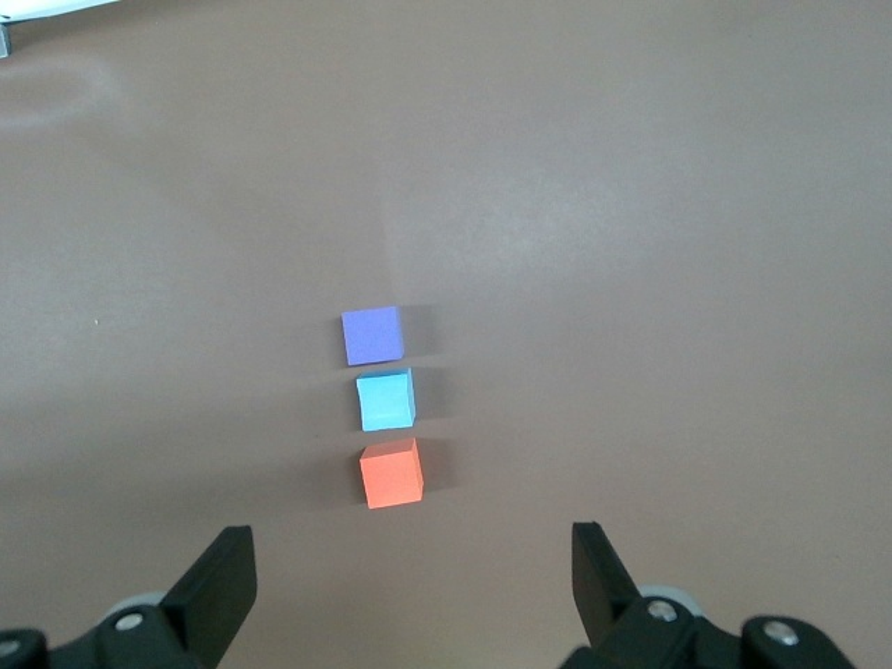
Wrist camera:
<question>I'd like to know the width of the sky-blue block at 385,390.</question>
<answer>60 mm</answer>
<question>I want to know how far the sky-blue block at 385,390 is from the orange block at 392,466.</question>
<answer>88 mm</answer>
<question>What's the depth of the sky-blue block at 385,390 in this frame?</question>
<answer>615 mm</answer>
